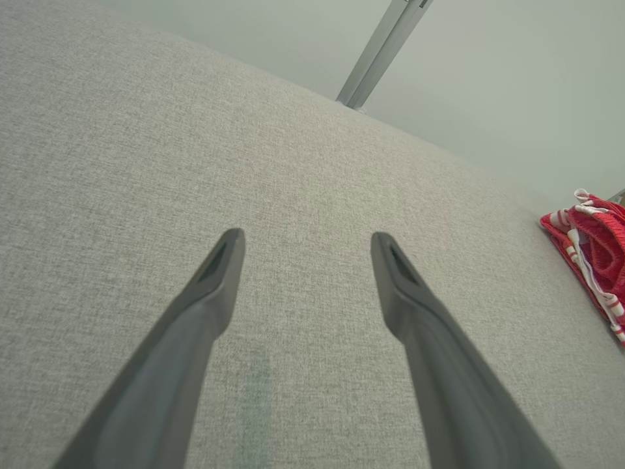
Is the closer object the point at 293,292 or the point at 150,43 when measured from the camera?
the point at 293,292

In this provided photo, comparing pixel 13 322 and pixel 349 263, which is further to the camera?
pixel 349 263

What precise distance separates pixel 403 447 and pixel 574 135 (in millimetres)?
938

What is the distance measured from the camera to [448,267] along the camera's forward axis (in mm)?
255

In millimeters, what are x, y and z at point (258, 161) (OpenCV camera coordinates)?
(-38, -51, 223)

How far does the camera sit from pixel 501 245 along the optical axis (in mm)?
321

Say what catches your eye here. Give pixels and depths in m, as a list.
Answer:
- garment (623,274): 0.323 m

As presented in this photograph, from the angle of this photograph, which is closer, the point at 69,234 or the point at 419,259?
the point at 69,234

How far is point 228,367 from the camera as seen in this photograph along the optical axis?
0.459 feet

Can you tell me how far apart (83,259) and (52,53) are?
16.1 cm

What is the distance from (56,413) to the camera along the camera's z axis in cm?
10.5

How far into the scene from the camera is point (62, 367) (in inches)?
4.41

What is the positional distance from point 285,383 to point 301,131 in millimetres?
205

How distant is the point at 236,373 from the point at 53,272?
88 mm

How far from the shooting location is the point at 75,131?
0.167m

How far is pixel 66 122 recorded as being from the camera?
16.7 cm

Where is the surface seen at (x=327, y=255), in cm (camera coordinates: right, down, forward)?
(0.9, 1.3, 20.2)

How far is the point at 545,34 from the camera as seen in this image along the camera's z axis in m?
0.600
